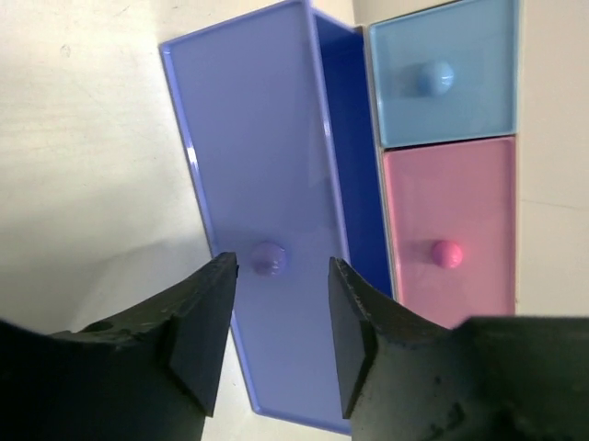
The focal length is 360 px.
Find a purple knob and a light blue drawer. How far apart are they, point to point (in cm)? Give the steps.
Purple knob: pixel (269, 256), depth ≈ 17.8 cm
Light blue drawer: pixel (444, 60), depth ≈ 20.5 cm
Difference across the image ≈ 14.7 cm
Depth difference = 20.5 - 17.8 = 2.7 cm
Total distance = √(difference across the image² + depth difference²) = √(14.7² + 2.7²) = 14.9 cm
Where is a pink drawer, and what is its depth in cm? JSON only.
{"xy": [451, 192], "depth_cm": 23.1}
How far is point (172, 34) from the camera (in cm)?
17.6
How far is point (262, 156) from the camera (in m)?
0.17
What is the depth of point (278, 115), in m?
0.16
